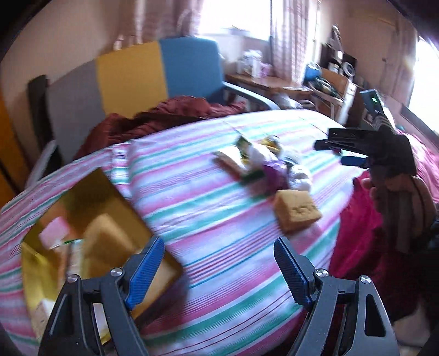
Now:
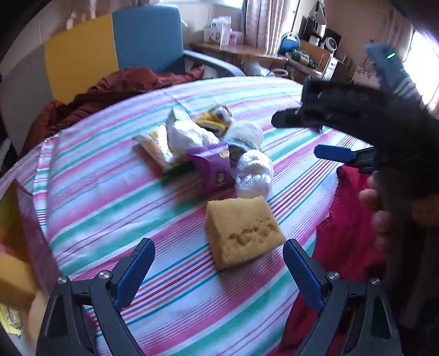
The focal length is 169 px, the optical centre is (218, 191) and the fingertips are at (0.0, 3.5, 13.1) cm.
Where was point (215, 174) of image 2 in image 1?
[279, 177]
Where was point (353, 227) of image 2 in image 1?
[365, 216]
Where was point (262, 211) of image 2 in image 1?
[308, 198]
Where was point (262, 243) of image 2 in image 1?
[310, 214]
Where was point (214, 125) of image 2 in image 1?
[271, 149]
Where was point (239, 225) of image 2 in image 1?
[297, 203]
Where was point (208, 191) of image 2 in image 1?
[274, 188]
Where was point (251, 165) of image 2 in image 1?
[298, 173]
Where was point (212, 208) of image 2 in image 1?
[281, 193]
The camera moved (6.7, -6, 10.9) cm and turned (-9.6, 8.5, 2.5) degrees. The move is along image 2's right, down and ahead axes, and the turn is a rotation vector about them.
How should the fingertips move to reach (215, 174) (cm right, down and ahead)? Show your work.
Same point in image 1: (279, 177)
Lens distortion: too large to triangulate
Depth by eye ~ 18.9 cm
Right of the camera = (x - centre x) * depth / focal length = (215 - 218) * 18.9 / 169 = -0.3 cm
Down from the camera = (y - centre y) * depth / focal length = (174 - 191) * 18.9 / 169 = -1.9 cm
From the fingertips = (right, down, depth) - fingertips = (-0.3, -1.9, 18.9) - (0.0, 3.5, 13.1) = (-0.3, -5.4, 5.8) cm
Is that point where the fingertips would close? no
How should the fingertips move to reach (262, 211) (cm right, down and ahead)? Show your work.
Same point in image 1: (308, 198)
Lens distortion: large, but it mostly cancels out here
Without the rotation = (308, 198) rotated by (9.6, -8.5, -2.5) degrees = (278, 167)
Disparity in y = 167 - 211 = -44 px
Pixels from centre = 167 - 191 = -24 px
Depth = (focal length * move down - pixels from centre * move ahead) / disparity = (169 * (-6) - (-24) * 10.9) / (-44) = (-1014 - (-261.6)) / (-44) = -752.4 / (-44) = 17.1 cm
Right of the camera ~ 4.6 cm
Down from the camera ~ 2.1 cm
From the fingertips = (right, down, depth) - fingertips = (4.6, 2.1, 17.1) - (0.0, 3.5, 13.1) = (4.6, -1.4, 4.0) cm
Is that point where the fingertips would close? no
